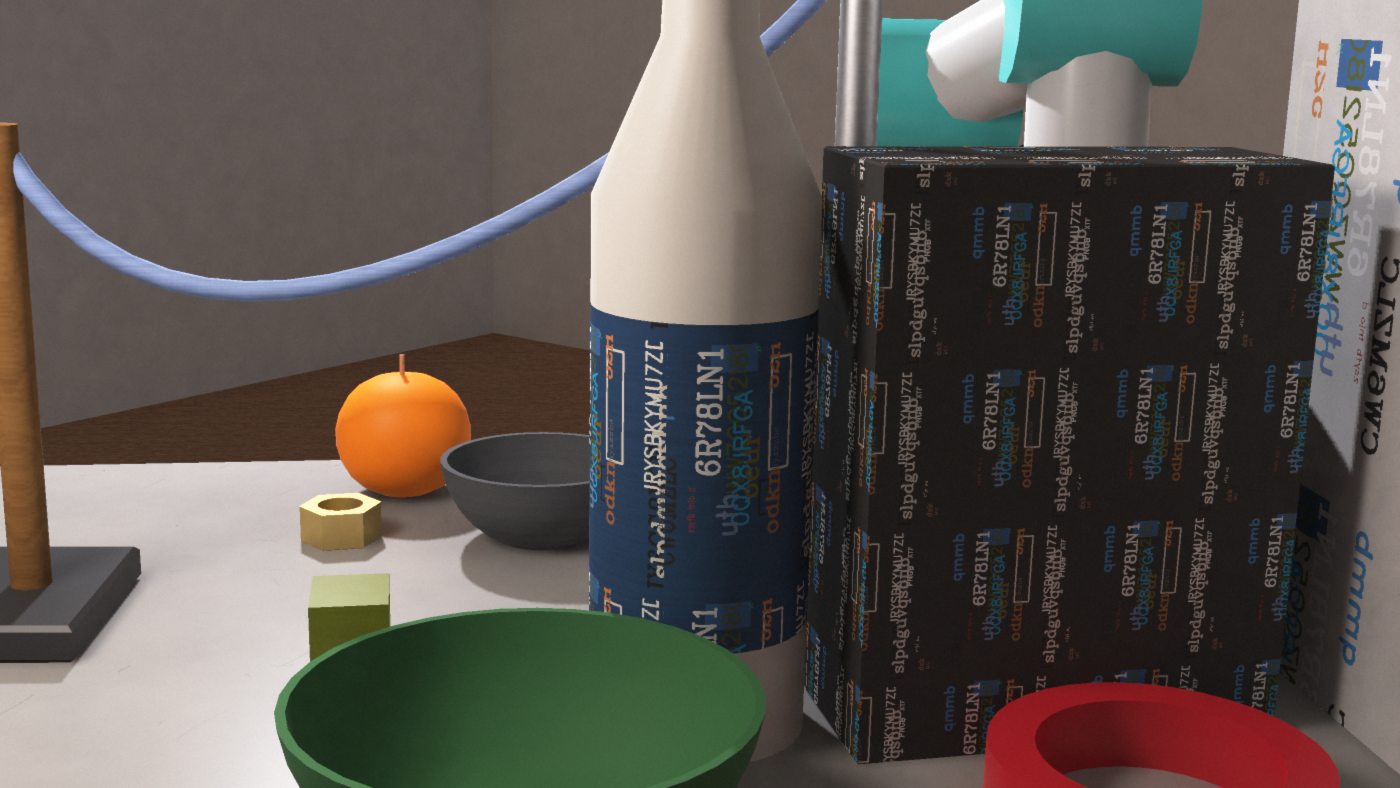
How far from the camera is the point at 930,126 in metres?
0.901

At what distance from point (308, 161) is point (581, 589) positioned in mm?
3985

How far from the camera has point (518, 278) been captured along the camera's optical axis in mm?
5091

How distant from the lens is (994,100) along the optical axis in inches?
34.53

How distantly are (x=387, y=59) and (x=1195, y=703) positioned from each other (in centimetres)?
437.8

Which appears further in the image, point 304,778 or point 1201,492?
point 1201,492

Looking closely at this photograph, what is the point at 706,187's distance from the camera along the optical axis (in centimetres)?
50.5

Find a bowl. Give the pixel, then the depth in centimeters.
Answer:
[520, 504], 72.7 centimeters

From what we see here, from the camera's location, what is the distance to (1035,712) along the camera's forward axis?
537 mm

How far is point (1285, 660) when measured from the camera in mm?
629

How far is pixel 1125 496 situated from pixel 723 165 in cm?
17.6

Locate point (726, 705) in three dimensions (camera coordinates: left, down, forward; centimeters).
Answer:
(-0.8, 9.6, 50.4)

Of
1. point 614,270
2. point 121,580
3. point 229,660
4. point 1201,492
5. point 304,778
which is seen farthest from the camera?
point 121,580

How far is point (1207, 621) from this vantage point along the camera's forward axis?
22.33 inches

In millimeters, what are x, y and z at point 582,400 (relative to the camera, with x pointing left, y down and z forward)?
(311, 17, 4349)

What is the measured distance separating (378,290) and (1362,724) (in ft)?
14.366

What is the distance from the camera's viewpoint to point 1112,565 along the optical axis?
0.554 m

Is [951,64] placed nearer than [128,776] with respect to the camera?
No
